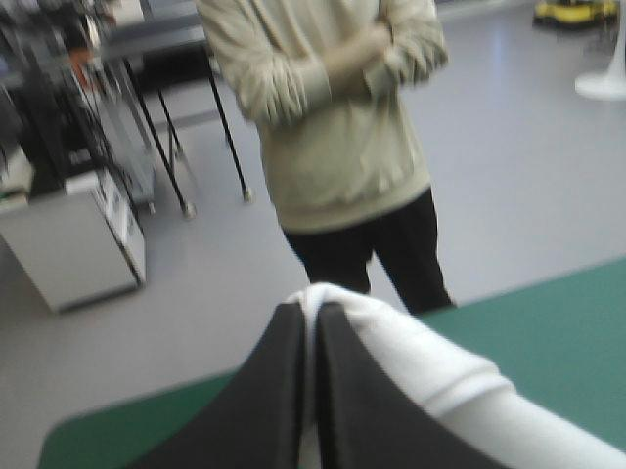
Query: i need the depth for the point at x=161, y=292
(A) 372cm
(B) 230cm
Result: B
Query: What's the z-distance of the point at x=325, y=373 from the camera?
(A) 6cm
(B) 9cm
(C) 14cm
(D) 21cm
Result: B
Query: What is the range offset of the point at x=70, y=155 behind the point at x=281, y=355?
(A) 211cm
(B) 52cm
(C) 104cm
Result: A
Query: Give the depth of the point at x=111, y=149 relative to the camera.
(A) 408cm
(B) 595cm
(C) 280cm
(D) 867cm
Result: C
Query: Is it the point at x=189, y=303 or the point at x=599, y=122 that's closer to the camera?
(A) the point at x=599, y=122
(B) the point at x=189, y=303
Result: B
